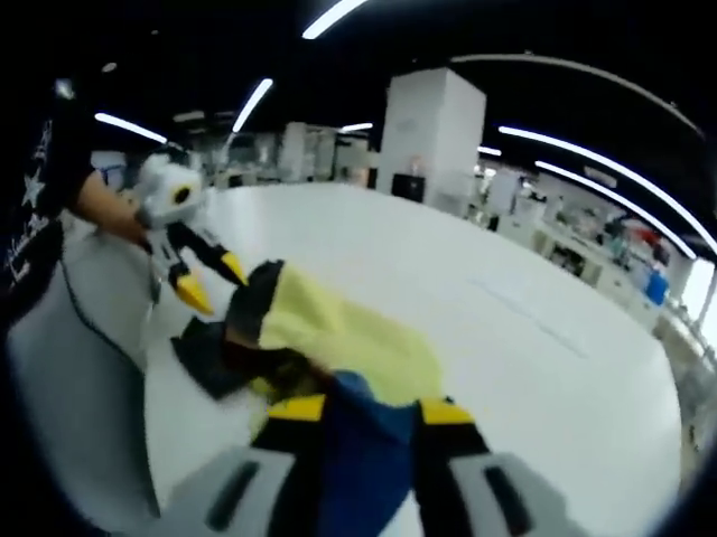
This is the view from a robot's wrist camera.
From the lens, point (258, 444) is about 67 mm away.
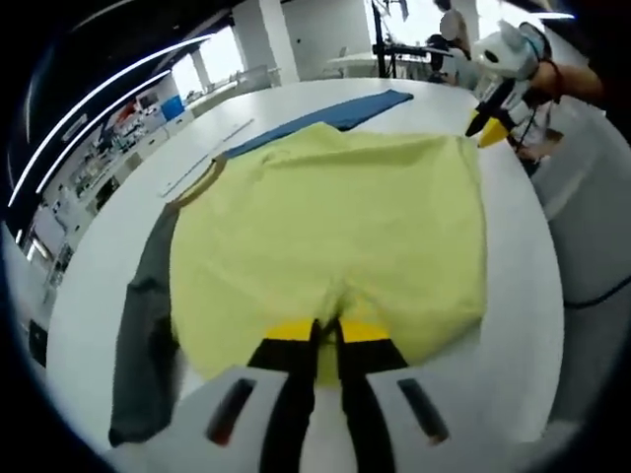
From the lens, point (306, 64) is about 3843 mm away.
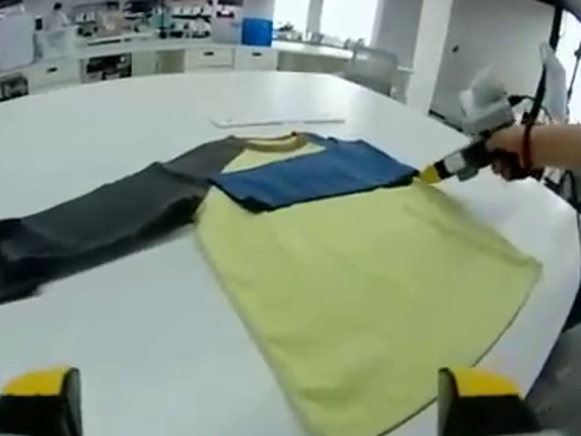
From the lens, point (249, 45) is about 2505 mm away.
